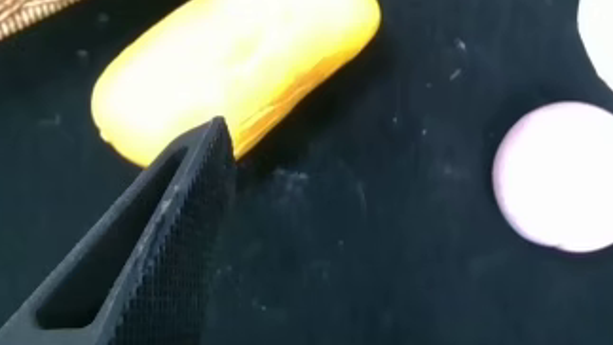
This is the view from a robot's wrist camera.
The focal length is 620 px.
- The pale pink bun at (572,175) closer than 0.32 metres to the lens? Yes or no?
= Yes
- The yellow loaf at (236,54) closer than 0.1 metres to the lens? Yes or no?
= No
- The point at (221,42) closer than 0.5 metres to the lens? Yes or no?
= Yes
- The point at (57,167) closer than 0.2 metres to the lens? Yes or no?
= No
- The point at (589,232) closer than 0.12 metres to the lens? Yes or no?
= No
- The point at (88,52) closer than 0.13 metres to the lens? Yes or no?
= No
